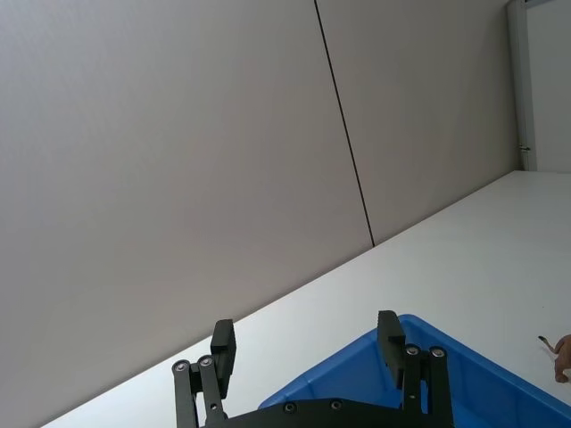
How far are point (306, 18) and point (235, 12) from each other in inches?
4.44

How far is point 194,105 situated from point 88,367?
37.9 cm

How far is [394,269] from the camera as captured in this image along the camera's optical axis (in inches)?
22.09

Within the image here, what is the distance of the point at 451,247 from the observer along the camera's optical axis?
57.7 centimetres

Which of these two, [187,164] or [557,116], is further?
[557,116]

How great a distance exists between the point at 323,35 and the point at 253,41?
0.395ft

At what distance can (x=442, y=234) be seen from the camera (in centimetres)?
62.8

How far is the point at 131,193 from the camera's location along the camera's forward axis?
459 mm

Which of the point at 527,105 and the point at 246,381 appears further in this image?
the point at 527,105

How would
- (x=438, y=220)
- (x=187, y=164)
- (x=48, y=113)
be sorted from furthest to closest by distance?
(x=438, y=220)
(x=187, y=164)
(x=48, y=113)

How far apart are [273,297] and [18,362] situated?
34.5 centimetres

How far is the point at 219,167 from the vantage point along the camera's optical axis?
50.8 centimetres

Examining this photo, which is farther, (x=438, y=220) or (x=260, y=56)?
(x=438, y=220)

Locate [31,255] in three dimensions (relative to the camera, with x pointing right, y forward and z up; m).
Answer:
(-0.305, 0.416, -0.056)

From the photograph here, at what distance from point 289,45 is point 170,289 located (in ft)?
1.316

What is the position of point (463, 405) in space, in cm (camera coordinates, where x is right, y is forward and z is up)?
(15.6, 30.9, -17.4)

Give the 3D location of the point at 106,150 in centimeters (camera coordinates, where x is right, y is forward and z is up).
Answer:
(-22.7, 44.0, 7.4)

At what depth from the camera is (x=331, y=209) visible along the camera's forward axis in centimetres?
60.6

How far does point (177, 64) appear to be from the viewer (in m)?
0.463

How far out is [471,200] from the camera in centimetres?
72.9

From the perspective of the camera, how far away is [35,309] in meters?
0.424

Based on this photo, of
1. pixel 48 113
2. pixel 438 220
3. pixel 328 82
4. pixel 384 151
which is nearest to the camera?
pixel 48 113

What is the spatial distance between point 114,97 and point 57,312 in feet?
0.914
